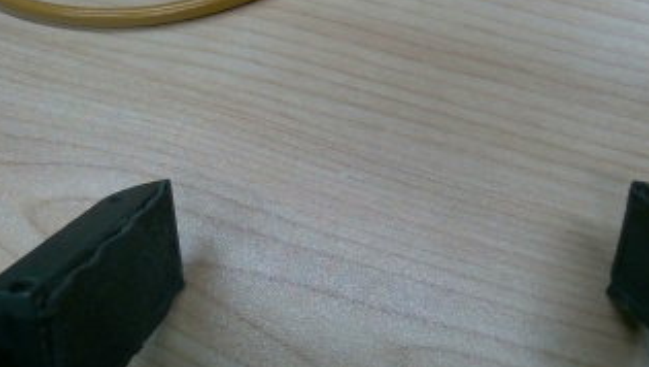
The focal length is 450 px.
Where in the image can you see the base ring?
(141,15)

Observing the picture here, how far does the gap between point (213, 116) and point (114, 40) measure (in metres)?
0.045

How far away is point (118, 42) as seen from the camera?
0.143m

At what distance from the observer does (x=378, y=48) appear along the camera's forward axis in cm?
13.1

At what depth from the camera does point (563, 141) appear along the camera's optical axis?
117mm

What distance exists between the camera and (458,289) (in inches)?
4.18

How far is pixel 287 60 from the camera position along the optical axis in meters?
0.133

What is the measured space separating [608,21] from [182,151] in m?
0.134

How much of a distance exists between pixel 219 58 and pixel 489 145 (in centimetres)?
8.3

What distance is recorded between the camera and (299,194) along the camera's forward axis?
11.8 centimetres

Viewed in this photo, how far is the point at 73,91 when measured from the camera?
0.138 meters

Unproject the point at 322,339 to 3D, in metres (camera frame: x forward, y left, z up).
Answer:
(0.105, 0.000, -0.036)

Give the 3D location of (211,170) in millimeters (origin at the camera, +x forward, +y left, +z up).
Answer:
(123, 30, 4)

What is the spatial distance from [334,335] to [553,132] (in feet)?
0.257

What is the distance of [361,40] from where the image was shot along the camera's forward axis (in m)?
0.132
